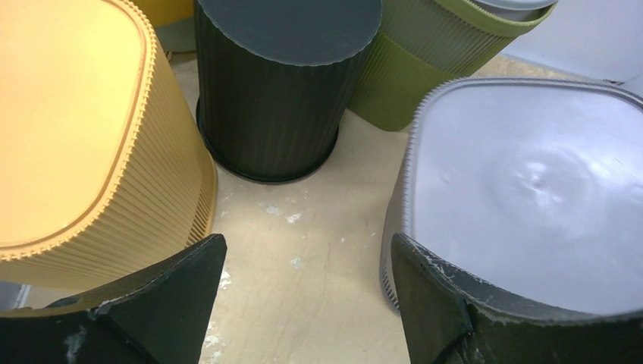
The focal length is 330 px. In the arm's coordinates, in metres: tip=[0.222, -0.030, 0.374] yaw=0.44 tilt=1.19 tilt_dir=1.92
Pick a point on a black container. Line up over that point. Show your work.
Black container: at (282, 48)
Spot straight below the gripper: (262, 280)
Error right in the picture: about -0.011 m, after correcting for the viewing angle (in raw pixels, the point is right of the landing spot)
Error up in the picture: about 0.183 m
Picture right, in the arm's axes = (cos(yaw), sin(yaw)) = (cos(0.44), sin(0.44)) = (0.905, 0.426)
Picture up, in the arm's axes = (-sin(yaw), cos(yaw)) = (-0.426, 0.905)
Move = error right * picture right + error up * picture up = -0.011 * (0.905, 0.426) + 0.183 * (-0.426, 0.905) = (-0.088, 0.161) m
Goal = tip + move = (0.222, -0.030) + (-0.088, 0.161) = (0.134, 0.131) m
Distance to move = sqrt((-0.088)^2 + 0.161^2) = 0.183 m
Already lined up (within 0.02 m)? 0.183 >= 0.02, so no
